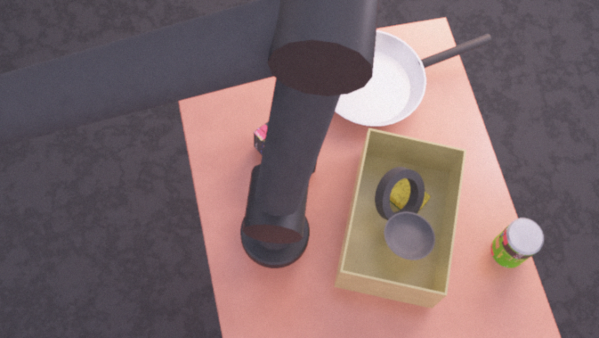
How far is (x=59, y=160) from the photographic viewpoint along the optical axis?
6.957 feet

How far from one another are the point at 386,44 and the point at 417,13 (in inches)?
34.63

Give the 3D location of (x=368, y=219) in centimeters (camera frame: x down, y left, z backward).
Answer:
(10.5, -14.4, -143.5)

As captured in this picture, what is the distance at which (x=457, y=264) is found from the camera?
141.1cm

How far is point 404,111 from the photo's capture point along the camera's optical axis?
1.515 m

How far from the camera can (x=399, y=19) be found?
2.378 m

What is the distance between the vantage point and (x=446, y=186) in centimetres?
147.2

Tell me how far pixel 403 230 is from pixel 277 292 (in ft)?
0.908

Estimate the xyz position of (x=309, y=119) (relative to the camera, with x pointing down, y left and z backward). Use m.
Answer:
(-0.060, -0.012, -0.833)

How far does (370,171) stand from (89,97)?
814 mm

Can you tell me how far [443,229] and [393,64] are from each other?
1.332ft

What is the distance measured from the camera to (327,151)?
58.80 inches

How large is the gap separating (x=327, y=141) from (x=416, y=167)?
7.92 inches

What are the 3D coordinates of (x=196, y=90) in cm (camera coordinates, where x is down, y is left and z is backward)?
(-8.3, 10.9, -74.4)

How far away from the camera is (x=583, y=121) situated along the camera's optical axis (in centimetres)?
226.1

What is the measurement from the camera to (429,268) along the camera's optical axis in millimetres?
1401

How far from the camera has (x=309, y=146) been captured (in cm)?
91.3

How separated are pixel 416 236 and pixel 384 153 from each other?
0.204 metres
